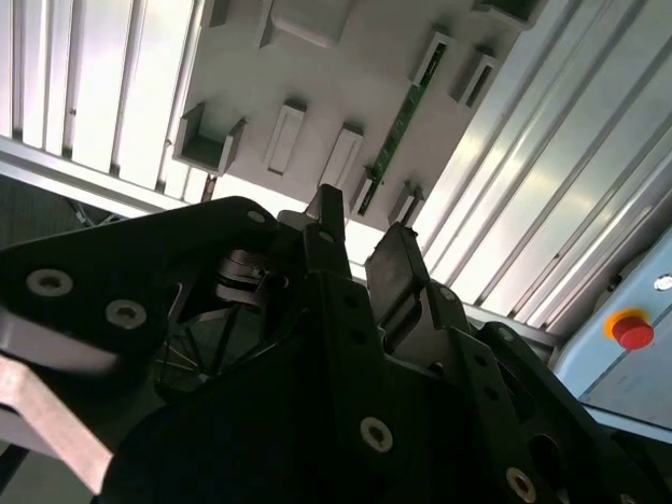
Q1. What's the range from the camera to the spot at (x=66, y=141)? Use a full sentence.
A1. The distance from the camera to the spot at (x=66, y=141) is 34.9cm.

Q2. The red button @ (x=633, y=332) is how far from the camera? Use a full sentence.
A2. The z-distance from the camera to the red button @ (x=633, y=332) is 36.6cm.

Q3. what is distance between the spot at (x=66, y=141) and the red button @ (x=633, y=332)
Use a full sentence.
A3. distance from the spot at (x=66, y=141) to the red button @ (x=633, y=332) is roughly 50.8cm

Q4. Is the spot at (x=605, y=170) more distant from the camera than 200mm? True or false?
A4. True

